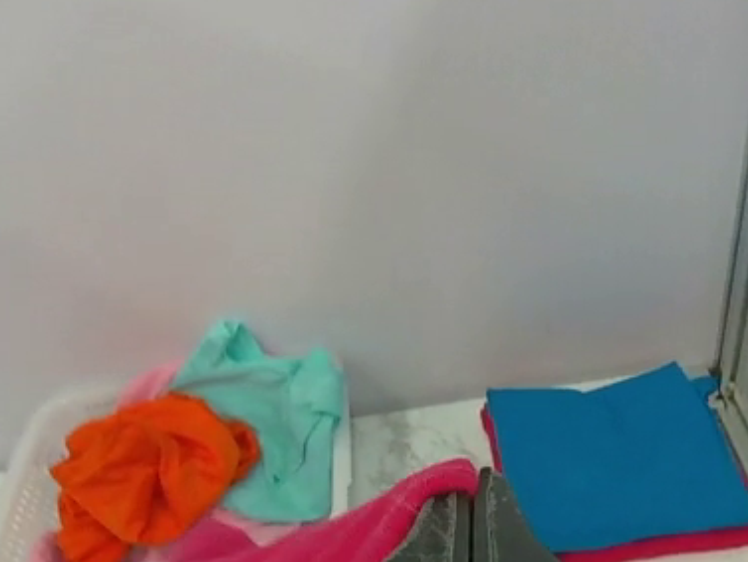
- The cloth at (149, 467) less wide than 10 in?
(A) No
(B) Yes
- B
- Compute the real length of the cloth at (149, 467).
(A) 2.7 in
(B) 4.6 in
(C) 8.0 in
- C
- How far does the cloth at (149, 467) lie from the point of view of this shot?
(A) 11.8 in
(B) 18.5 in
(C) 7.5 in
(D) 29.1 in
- D
